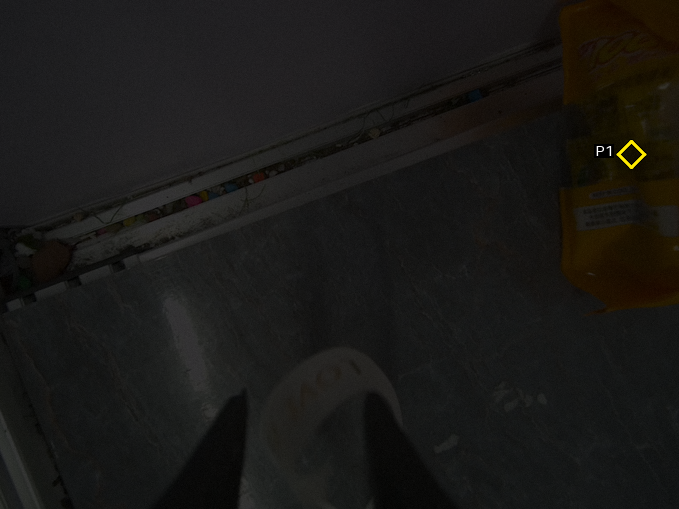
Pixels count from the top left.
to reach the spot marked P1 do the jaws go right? yes
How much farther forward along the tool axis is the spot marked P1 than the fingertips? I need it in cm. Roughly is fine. 8
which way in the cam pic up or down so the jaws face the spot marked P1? up
